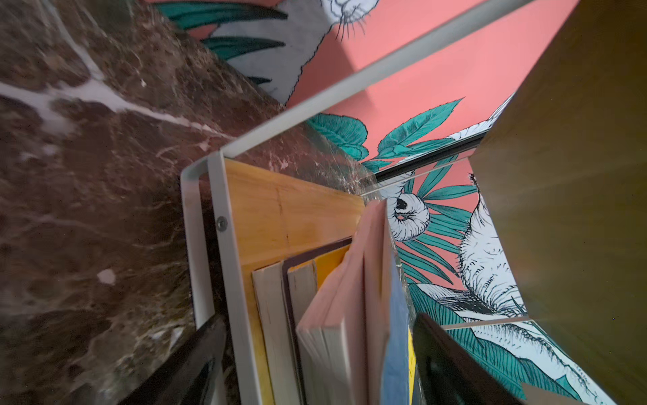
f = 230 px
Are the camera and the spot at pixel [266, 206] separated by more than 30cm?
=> No.
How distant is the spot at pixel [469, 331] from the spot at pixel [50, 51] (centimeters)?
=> 96cm.
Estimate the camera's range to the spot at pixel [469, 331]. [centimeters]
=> 70cm.
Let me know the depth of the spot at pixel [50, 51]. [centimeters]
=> 10cm.
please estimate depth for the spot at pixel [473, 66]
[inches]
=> 15in.
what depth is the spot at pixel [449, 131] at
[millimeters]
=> 650mm.
